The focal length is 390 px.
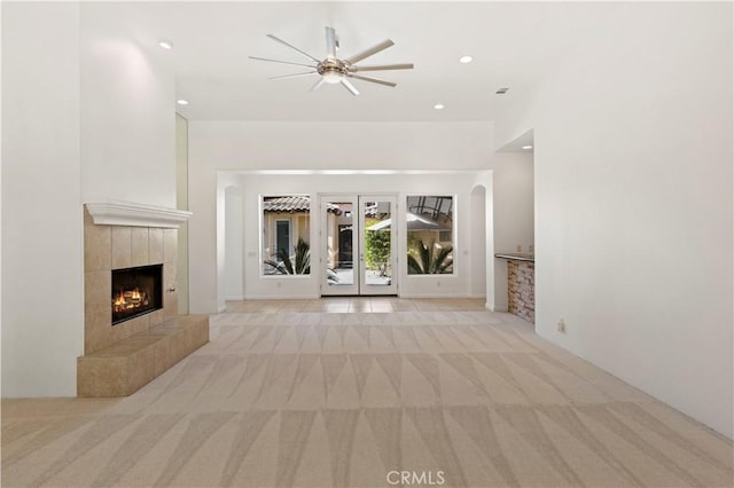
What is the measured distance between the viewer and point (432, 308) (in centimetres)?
674

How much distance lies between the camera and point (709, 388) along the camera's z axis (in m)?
2.40

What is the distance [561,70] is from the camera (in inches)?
163

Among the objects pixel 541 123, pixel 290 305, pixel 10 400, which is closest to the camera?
pixel 10 400

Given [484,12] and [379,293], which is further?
[379,293]

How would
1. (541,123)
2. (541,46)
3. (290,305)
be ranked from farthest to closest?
(290,305) > (541,123) > (541,46)

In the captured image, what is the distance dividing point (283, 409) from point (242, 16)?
320 cm

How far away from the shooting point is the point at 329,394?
2961 mm

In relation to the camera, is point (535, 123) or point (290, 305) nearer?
point (535, 123)

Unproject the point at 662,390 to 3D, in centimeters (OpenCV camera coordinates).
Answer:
(211, 105, 278)

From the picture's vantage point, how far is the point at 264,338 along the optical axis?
468 centimetres

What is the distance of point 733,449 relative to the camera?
2.14m

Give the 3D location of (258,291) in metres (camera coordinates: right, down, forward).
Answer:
(-2.25, 0.99, 8.06)

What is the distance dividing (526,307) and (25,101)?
5966mm

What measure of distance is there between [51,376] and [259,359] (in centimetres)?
163

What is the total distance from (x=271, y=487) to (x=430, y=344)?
2.77 meters

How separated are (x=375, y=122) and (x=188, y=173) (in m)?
3.12

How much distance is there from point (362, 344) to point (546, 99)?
11.6 ft

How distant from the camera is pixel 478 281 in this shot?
26.3 ft

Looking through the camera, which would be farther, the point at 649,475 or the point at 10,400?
the point at 10,400

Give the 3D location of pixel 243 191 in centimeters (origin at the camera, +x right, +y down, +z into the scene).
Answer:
(-255, -108, 804)

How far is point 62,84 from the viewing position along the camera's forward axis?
9.59ft

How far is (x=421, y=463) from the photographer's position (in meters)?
2.05
